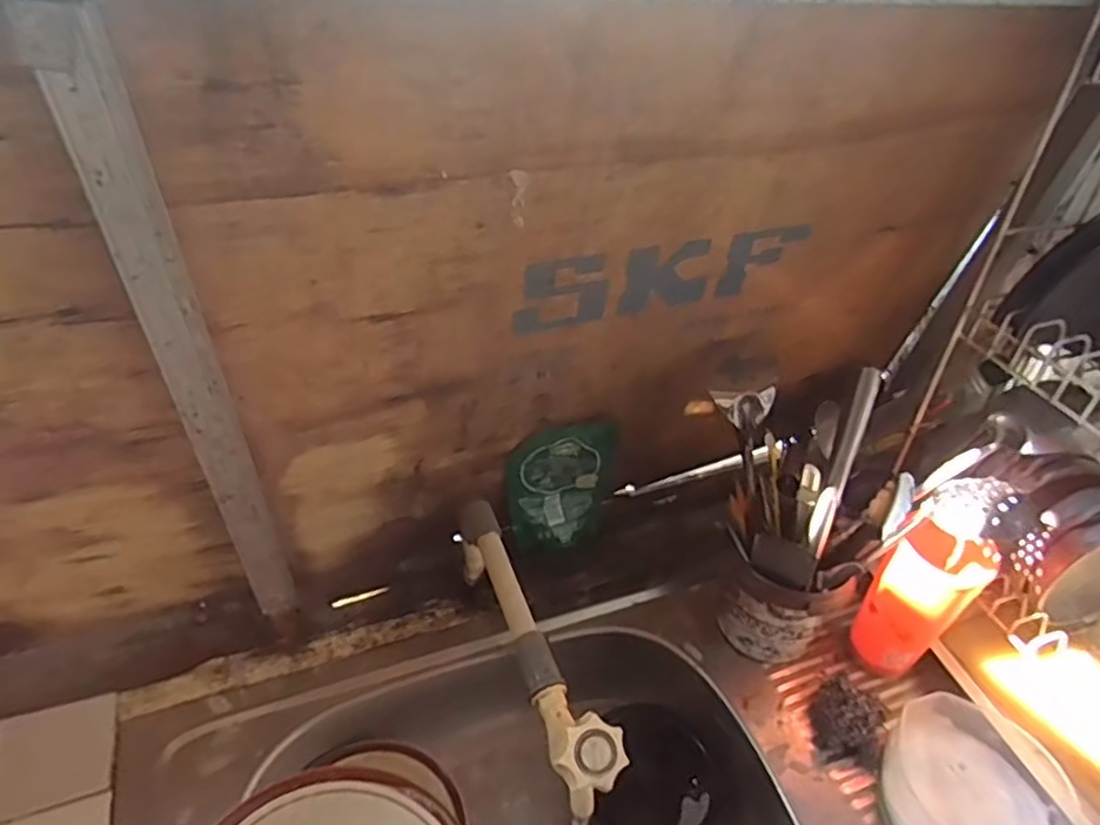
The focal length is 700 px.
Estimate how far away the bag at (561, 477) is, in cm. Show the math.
Edges: (561, 425), (561, 550)
Actual size ≈ 13.5 cm
Apparent size = 550 - 425 = 125 px
Depth = focal length * actual size / apparent size = 700 * 13.5 / 125 = 75.6 cm
